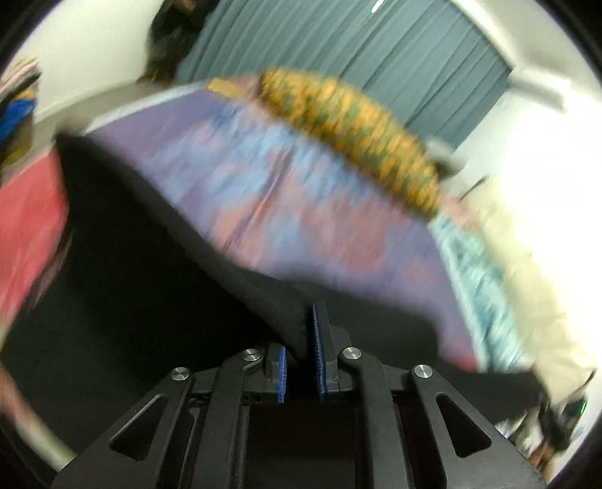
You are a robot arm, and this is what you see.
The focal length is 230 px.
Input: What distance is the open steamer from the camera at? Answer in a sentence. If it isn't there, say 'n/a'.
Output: n/a
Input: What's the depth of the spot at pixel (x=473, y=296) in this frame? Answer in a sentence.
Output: It's roughly 769 mm from the lens.
